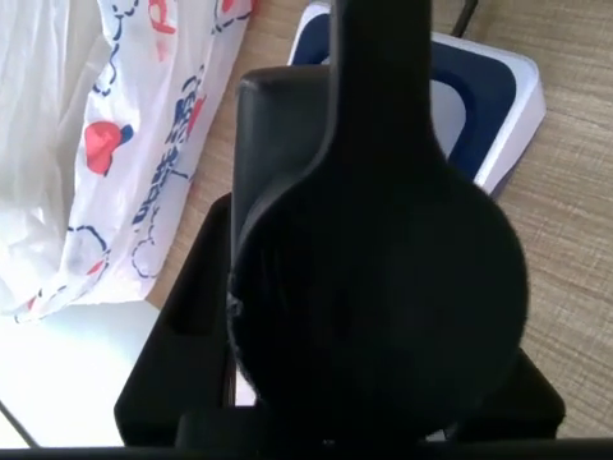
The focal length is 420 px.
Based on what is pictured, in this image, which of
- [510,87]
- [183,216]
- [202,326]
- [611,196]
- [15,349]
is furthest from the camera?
[15,349]

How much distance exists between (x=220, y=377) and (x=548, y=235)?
0.535 feet

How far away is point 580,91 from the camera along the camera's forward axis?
0.18m

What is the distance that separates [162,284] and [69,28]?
207mm

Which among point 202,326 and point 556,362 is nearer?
point 202,326

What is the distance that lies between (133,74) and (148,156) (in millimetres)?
46

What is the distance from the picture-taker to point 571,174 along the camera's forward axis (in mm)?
181

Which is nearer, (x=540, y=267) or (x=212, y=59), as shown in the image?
(x=540, y=267)

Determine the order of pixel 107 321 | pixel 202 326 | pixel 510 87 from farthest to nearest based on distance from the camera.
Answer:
pixel 107 321, pixel 510 87, pixel 202 326

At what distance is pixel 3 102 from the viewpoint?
0.962 feet

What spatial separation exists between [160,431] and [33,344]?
192.8cm

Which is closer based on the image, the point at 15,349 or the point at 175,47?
the point at 175,47

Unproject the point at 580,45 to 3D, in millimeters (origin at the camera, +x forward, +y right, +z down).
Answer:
(179, 111, -75)

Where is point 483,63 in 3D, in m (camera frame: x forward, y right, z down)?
(0.134, 0.054, -0.052)

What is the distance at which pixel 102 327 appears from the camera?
1.40m

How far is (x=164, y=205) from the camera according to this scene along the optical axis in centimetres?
25.5

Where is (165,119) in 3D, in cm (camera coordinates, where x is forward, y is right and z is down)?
(20.6, -7.2, -5.6)

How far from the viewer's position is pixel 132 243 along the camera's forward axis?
0.26 metres

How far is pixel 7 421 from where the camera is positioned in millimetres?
1681

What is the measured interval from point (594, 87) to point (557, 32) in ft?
0.09

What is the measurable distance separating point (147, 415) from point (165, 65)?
16.8cm

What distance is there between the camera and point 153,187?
9.13 inches

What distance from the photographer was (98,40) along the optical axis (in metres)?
0.31
